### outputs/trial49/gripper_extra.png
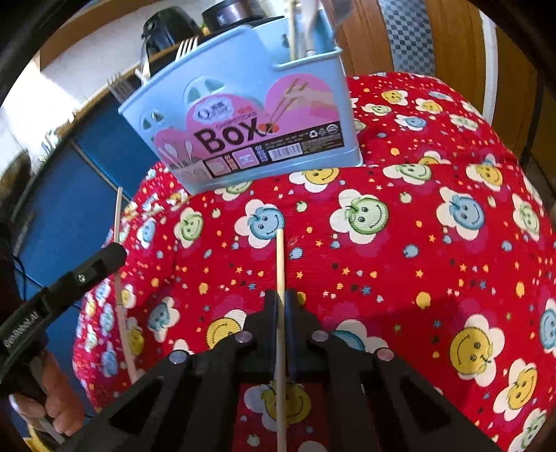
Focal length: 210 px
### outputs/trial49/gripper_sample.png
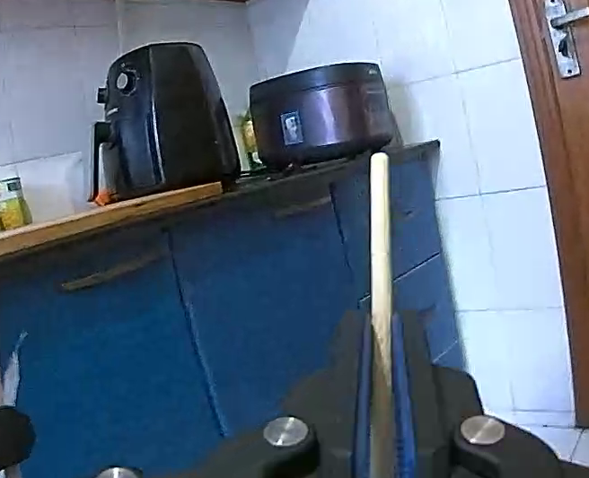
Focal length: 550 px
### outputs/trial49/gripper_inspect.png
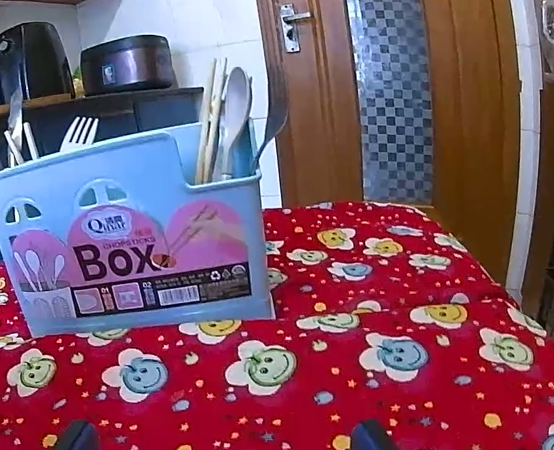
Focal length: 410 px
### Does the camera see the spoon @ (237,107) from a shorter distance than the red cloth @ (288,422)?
no

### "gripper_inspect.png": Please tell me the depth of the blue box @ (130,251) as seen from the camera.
9.4 inches

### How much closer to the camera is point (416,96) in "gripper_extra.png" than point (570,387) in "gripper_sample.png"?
40.8 inches

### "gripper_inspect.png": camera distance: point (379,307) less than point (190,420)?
no

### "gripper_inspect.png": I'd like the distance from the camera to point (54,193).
8.8 inches

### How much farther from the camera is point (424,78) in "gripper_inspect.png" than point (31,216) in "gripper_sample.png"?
6.8 inches

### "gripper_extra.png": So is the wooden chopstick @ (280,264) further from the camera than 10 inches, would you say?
no

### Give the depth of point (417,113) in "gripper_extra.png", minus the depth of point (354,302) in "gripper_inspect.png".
-4.1 inches

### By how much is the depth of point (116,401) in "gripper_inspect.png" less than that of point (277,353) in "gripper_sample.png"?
27.6 inches

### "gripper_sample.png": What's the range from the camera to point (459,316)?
54.4 inches

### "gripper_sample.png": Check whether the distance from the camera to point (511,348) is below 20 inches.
no

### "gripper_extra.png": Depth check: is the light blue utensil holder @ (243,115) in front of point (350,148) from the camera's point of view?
yes

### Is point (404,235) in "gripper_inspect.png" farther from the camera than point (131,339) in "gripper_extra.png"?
yes

